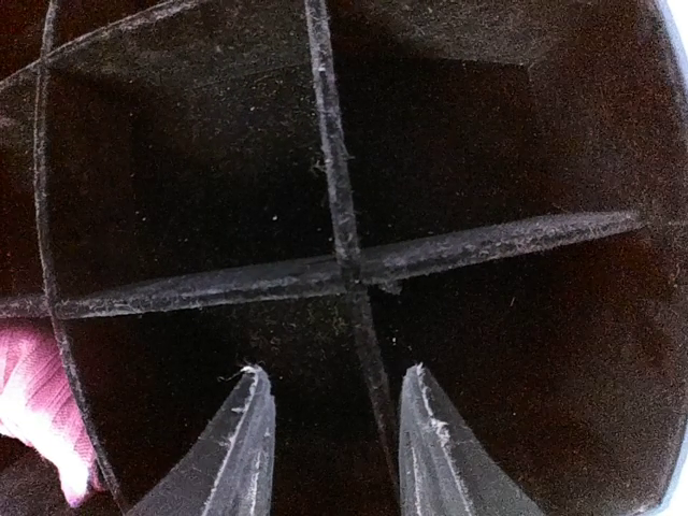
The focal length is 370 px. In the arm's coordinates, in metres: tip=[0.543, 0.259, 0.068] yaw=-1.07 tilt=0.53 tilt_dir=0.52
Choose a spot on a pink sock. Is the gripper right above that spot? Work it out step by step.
Pink sock: pixel (39, 413)
Going straight down, the gripper lands at: (341, 329)
Error right in the image ≈ -0.103 m
Error up in the image ≈ -0.024 m
Image right, in the arm's axes = (cos(yaw), sin(yaw)) = (cos(-1.07), sin(-1.07)) = (0.480, -0.877)
Image up, in the arm's axes = (-sin(yaw), cos(yaw)) = (0.877, 0.480)
Move = error right * image right + error up * image up = -0.103 * (0.480, -0.877) + (-0.024) * (0.877, 0.480) = (-0.070, 0.079) m
Target = tip + move = (0.543, 0.259) + (-0.070, 0.079) = (0.473, 0.338) m
Distance to move = sqrt((-0.070)^2 + 0.079^2) = 0.106 m
Lined up (within 0.02 m)? 0.106 >= 0.02, so no
